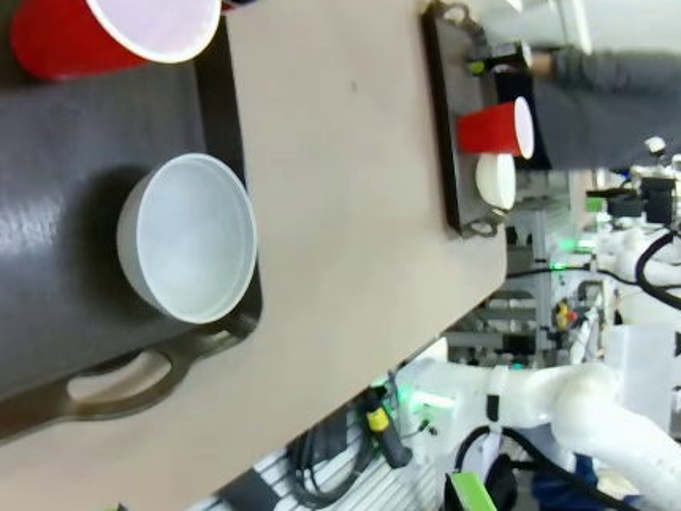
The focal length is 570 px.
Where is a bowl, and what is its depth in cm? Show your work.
Position in the image: (186, 222)
Edge pixels: (186, 154), (186, 321)
Size in the image = 321 − 154 = 167 px
Actual size ≈ 11.6 cm
Depth = focal length × actual size ÷ size in the image = 570 × 11.6 ÷ 167 = 39.6 cm
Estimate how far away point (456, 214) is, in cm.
91.3
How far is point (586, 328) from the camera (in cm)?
285.1
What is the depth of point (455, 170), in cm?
88.9
